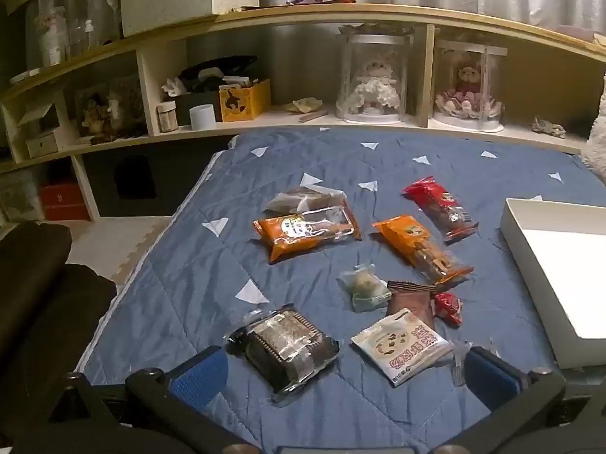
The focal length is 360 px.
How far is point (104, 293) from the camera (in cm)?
56.6
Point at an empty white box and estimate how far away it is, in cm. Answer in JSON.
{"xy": [592, 271], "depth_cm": 43.5}
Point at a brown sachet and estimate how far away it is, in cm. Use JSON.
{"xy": [409, 299], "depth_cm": 38.2}
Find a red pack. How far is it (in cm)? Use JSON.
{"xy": [440, 206], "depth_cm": 51.1}
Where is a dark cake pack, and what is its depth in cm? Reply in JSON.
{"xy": [281, 345], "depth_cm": 30.0}
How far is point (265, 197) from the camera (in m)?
0.54
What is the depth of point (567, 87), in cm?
86.6
